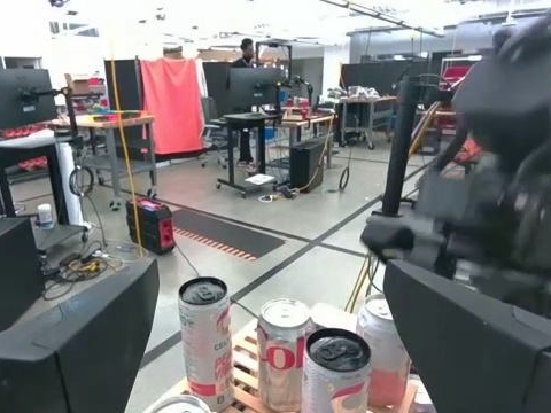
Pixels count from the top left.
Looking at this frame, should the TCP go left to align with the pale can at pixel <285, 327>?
no

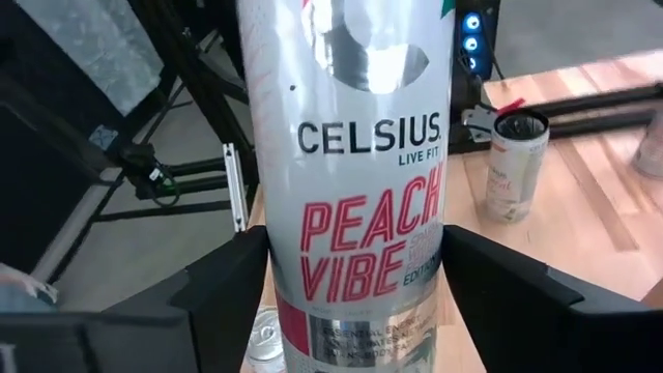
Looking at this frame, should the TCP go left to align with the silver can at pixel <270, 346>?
yes

